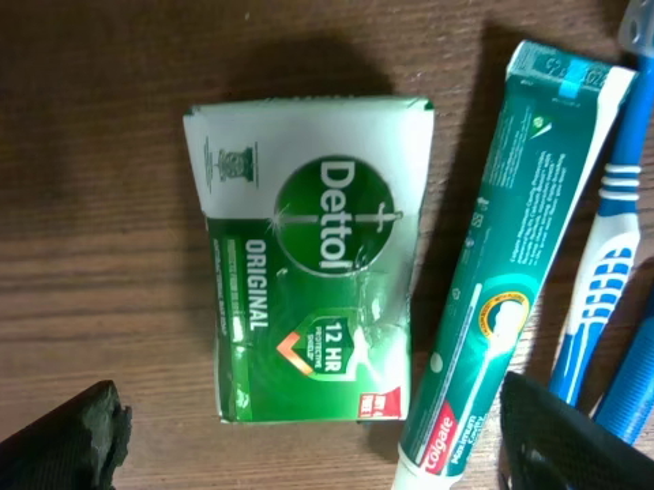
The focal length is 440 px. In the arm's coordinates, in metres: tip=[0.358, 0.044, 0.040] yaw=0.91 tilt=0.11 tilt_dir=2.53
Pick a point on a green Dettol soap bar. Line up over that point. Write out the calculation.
Green Dettol soap bar: pixel (311, 294)
Where the gripper would land: (293, 356)
Error right in the picture: about 0.005 m
Error up in the picture: about 0.018 m
Picture right, in the arm's axes = (cos(yaw), sin(yaw)) = (cos(0.91), sin(0.91)) = (0.614, 0.790)
Picture up, in the arm's axes = (-sin(yaw), cos(yaw)) = (-0.790, 0.614)
Move = error right * picture right + error up * picture up = 0.005 * (0.614, 0.790) + 0.018 * (-0.790, 0.614) = (-0.011, 0.015) m
Target = tip + move = (0.358, 0.044) + (-0.011, 0.015) = (0.347, 0.059) m
Distance to move = sqrt((-0.011)^2 + 0.015^2) = 0.019 m
Already lined up (within 0.02 m)? 0.019 < 0.02, so yes
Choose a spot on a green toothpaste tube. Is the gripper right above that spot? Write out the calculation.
Green toothpaste tube: pixel (515, 259)
Where the gripper would land: (293, 356)
Error right in the picture: about 0.060 m
Error up in the picture: about 0.022 m
Picture right, in the arm's axes = (cos(yaw), sin(yaw)) = (cos(0.91), sin(0.91)) = (0.614, 0.790)
Picture up, in the arm's axes = (-sin(yaw), cos(yaw)) = (-0.790, 0.614)
Move = error right * picture right + error up * picture up = 0.060 * (0.614, 0.790) + 0.022 * (-0.790, 0.614) = (0.019, 0.061) m
Target = tip + move = (0.358, 0.044) + (0.019, 0.061) = (0.377, 0.105) m
Distance to move = sqrt(0.019^2 + 0.061^2) = 0.064 m
Lined up (within 0.02 m)? 0.064 >= 0.02, so no
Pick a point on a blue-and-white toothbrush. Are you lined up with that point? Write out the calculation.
Blue-and-white toothbrush: pixel (617, 233)
Where the gripper would land: (293, 356)
Error right in the picture: about 0.088 m
Error up in the picture: about 0.029 m
Picture right, in the arm's axes = (cos(yaw), sin(yaw)) = (cos(0.91), sin(0.91)) = (0.614, 0.790)
Picture up, in the arm's axes = (-sin(yaw), cos(yaw)) = (-0.790, 0.614)
Move = error right * picture right + error up * picture up = 0.088 * (0.614, 0.790) + 0.029 * (-0.790, 0.614) = (0.031, 0.087) m
Target = tip + move = (0.358, 0.044) + (0.031, 0.087) = (0.389, 0.131) m
Distance to move = sqrt(0.031^2 + 0.087^2) = 0.092 m
Lined up (within 0.02 m)? 0.092 >= 0.02, so no
